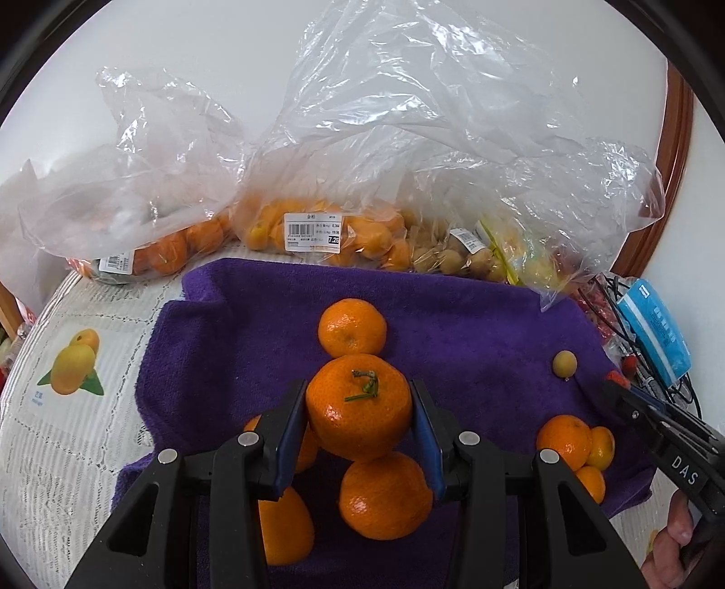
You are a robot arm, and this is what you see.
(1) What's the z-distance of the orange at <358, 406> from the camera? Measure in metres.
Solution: 0.091 m.
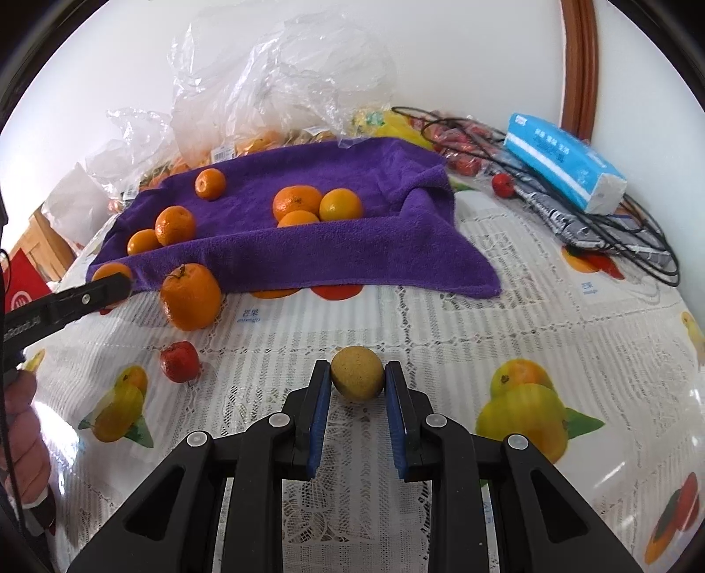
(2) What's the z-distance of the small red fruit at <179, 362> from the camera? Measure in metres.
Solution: 0.122 m.
